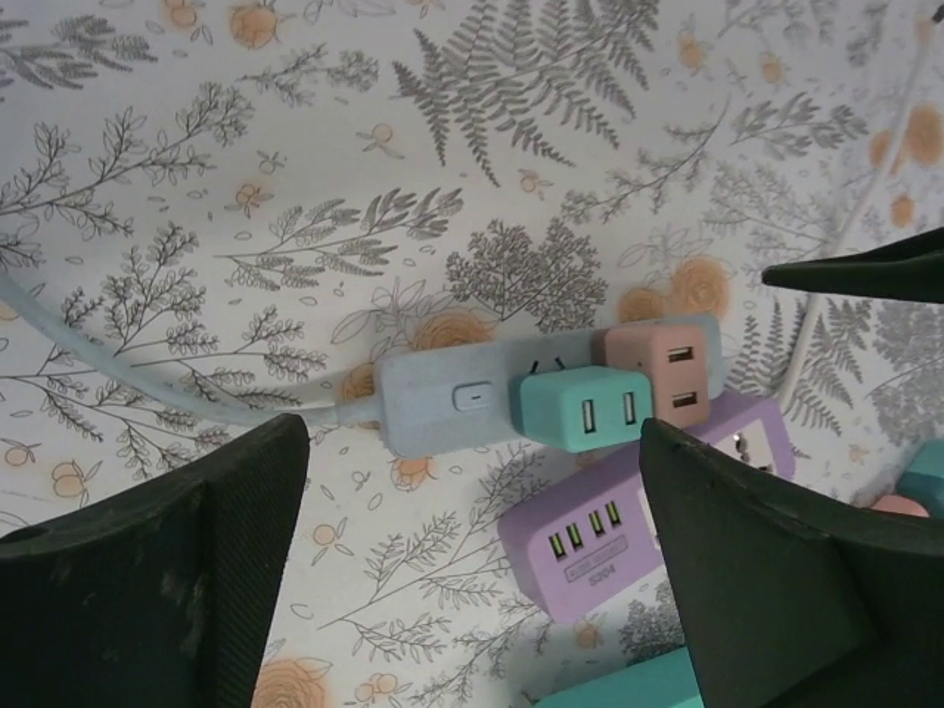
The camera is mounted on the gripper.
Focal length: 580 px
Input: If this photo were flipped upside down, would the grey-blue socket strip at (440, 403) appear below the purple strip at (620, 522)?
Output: Yes.
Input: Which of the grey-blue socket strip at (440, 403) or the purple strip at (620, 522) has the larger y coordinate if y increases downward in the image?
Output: The purple strip.
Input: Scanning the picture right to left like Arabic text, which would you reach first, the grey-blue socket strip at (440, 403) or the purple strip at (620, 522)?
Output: The purple strip.
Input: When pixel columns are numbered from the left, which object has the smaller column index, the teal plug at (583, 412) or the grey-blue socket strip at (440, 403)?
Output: The grey-blue socket strip.
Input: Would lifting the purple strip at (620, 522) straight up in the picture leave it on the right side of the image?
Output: Yes.
